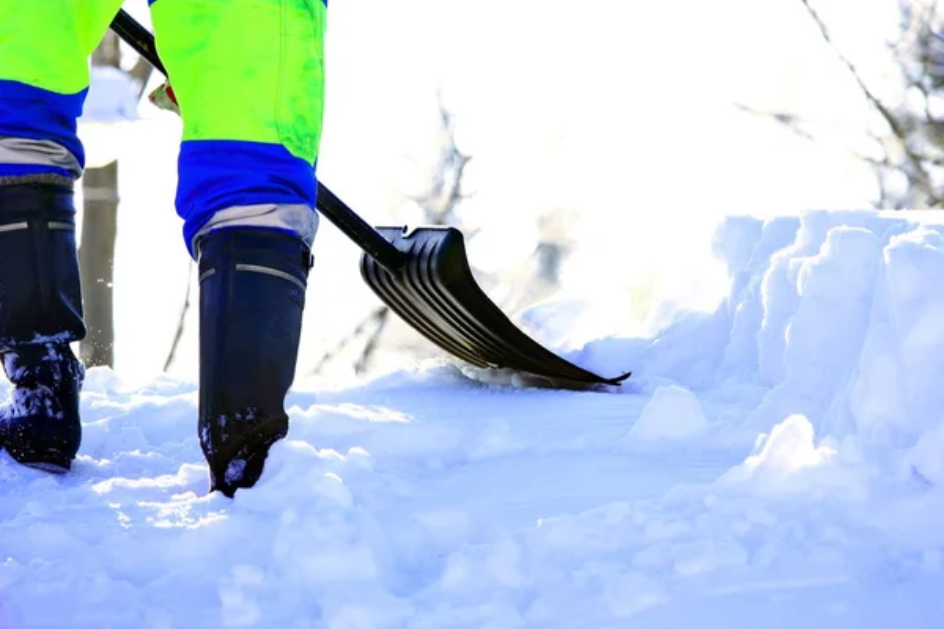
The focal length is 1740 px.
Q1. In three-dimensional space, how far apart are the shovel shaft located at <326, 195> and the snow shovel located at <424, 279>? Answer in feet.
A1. 0.9 feet

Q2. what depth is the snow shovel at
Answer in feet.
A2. 9.5 feet

